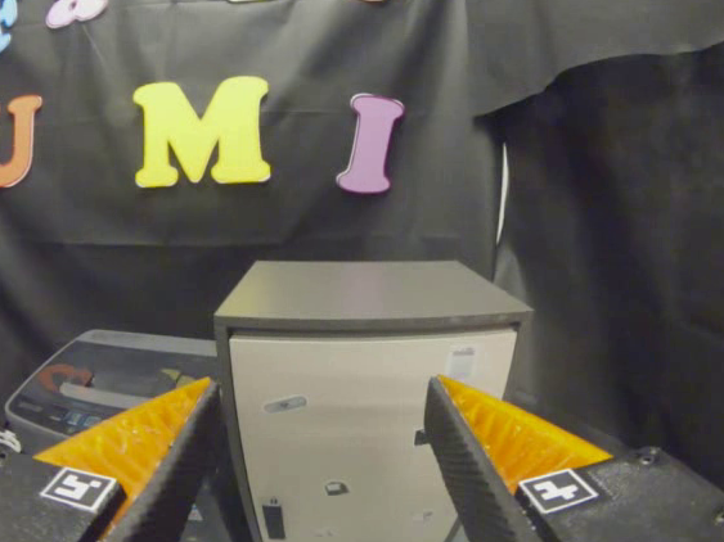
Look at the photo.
How far is the cabinet near <365, 424> from me, looking through this camera, in millimeters?
Roughly 525 mm
Camera-to-washing machine near <102, 385> range, in millimeters?
Roughly 632 mm
So is pixel <197, 308> further from the camera than 2000 mm, would you say?
No
What distance separates pixel <491, 290> from the camera, in millimeters?
Roughly 572 mm
the depth at pixel <4, 172>, in millimeters?
Roughly 847 mm
How far from the camera would you say pixel <296, 45> is, in millimeters?
Roughly 902 mm
Checking: how far is pixel <316, 198> from my camera right now, in millimeters?
Roughly 1039 mm
How far away does pixel <539, 482> sit from the point where this was shot, in millimeters?
Roughly 81 mm
